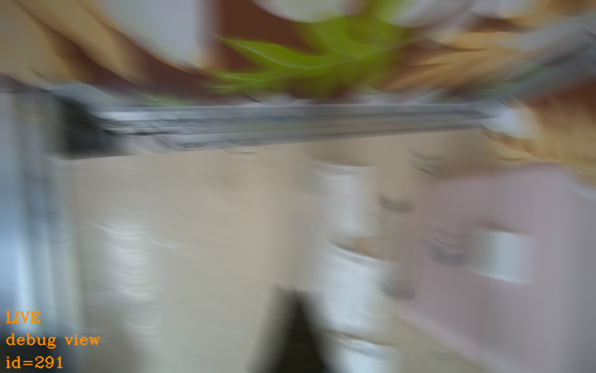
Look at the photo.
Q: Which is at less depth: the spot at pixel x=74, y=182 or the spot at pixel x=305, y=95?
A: spot at pixel x=74, y=182
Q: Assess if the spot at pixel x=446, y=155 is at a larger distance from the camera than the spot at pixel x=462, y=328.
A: Yep.
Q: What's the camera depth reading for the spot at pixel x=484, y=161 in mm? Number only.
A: 429
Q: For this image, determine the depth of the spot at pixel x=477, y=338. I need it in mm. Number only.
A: 212
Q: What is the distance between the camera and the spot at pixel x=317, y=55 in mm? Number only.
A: 222
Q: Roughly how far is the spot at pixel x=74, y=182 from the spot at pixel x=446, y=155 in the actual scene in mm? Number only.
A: 528
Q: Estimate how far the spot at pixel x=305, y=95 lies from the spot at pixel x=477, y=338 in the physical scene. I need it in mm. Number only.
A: 336
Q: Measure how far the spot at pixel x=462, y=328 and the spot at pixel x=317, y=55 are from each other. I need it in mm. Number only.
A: 317
